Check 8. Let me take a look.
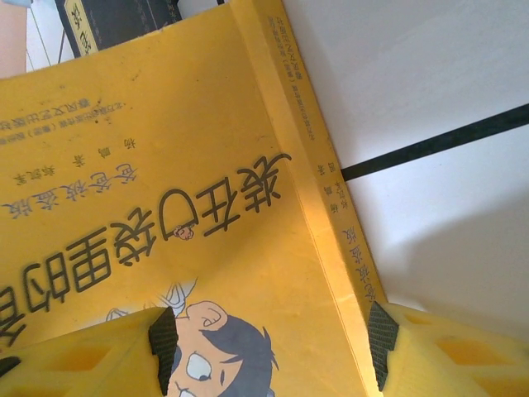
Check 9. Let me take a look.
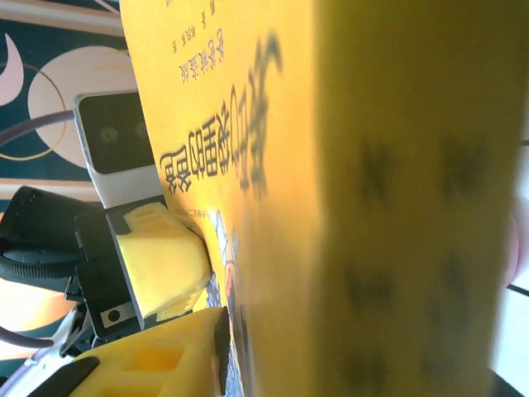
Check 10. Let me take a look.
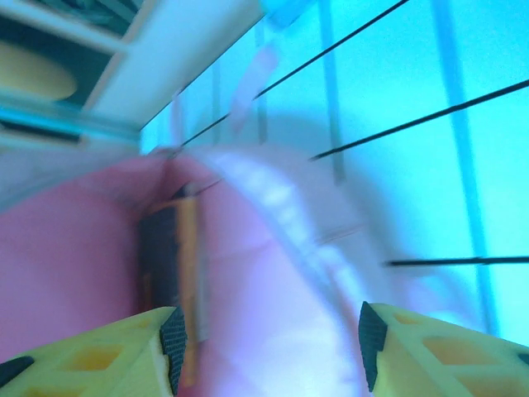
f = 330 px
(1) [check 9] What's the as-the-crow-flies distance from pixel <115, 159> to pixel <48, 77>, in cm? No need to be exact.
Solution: 64
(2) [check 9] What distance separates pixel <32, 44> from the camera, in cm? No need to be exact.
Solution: 64
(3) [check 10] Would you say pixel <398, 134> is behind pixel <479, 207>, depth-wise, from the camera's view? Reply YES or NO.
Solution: YES.
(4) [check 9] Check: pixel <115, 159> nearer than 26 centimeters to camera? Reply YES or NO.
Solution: YES.
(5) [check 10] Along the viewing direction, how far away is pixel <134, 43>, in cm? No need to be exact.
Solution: 47
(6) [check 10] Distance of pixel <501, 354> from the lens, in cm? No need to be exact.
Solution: 6
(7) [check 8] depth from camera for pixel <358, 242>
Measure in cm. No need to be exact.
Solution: 11
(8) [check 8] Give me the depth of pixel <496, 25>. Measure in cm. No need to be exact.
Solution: 6
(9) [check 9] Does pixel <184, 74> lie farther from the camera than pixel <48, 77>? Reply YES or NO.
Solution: NO.
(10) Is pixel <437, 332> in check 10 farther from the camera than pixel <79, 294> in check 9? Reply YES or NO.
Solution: NO.
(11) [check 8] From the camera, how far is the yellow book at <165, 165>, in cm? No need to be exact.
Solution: 11
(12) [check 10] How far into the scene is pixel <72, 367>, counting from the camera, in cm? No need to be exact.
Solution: 6
